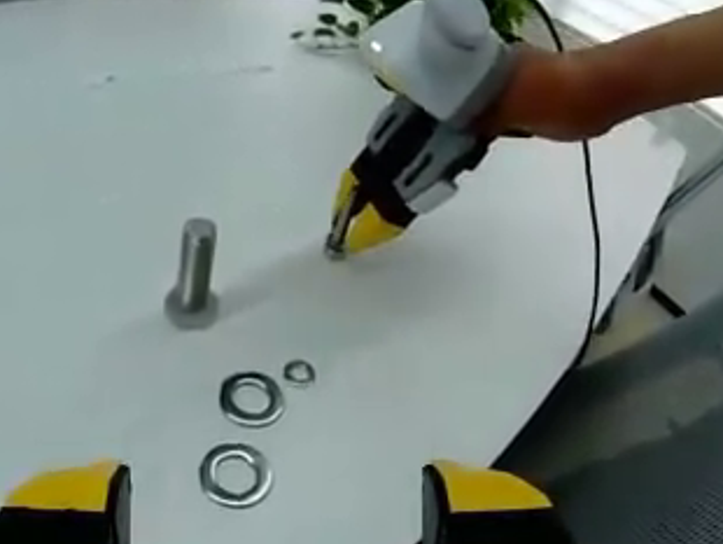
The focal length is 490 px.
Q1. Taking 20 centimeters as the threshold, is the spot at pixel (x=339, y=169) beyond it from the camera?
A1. Yes

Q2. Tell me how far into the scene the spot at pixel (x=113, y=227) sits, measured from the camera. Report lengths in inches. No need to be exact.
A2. Approx. 13 inches

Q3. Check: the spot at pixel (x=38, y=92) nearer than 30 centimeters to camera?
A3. No

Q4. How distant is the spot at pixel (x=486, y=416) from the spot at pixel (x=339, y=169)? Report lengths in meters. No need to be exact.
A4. Approx. 0.30 meters

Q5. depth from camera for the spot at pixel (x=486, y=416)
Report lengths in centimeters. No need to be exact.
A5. Approx. 31 centimeters

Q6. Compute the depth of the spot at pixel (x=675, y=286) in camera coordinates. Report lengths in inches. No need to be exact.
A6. Approx. 89 inches

